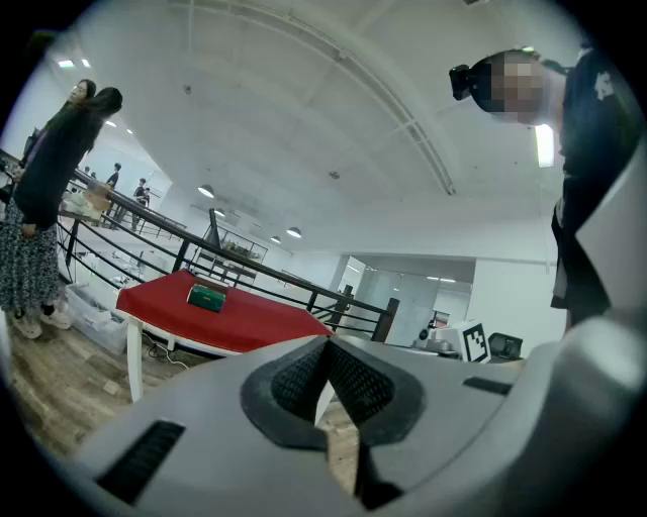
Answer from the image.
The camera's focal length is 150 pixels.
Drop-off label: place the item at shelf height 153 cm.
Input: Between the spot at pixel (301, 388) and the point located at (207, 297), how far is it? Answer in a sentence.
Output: The distance of the point located at (207, 297) from the spot at pixel (301, 388) is about 0.77 m.
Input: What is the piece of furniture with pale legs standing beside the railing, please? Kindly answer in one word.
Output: Table
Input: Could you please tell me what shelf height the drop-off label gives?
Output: The drop-off label gives a shelf height of 153 cm.
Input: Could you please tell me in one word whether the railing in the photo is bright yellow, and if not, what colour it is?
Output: Black
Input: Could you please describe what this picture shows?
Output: A gripper camera looks across a bright white indoor space with a small green item on a red-covered table, a dark railing, and several people standing around.
